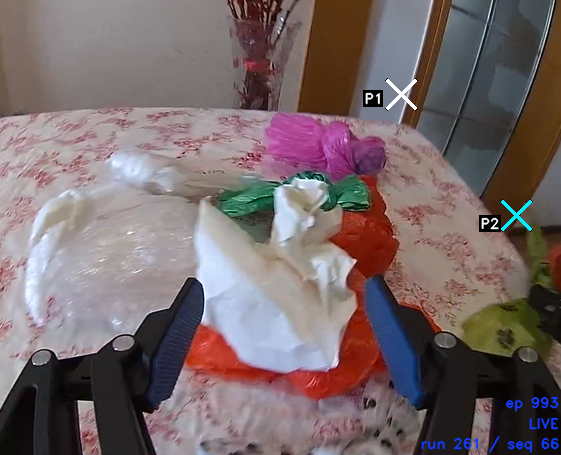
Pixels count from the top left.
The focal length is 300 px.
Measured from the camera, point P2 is 135.7 centimeters away.
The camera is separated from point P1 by 86.2 centimeters.
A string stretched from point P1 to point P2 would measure 113.8 centimeters.
